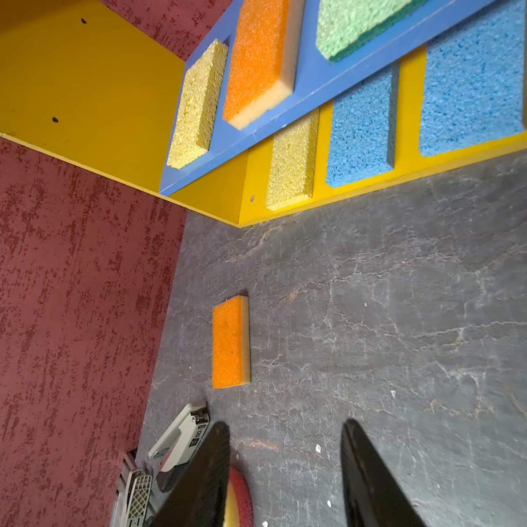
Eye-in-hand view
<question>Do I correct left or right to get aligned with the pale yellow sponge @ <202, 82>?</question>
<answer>That's left.</answer>
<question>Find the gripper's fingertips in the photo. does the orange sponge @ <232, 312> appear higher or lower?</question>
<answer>The orange sponge @ <232, 312> is higher in the photo.</answer>
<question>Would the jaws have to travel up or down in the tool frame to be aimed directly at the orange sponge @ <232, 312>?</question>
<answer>Go down.</answer>
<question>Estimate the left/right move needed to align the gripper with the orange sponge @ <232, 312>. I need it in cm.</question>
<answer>Probably 7.2 cm left.</answer>
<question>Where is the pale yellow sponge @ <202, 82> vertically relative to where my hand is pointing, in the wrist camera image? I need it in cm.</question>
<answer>10.7 cm up in the wrist view.</answer>
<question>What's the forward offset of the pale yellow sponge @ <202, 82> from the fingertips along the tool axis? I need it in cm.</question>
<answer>Roughly 32.3 cm.</answer>
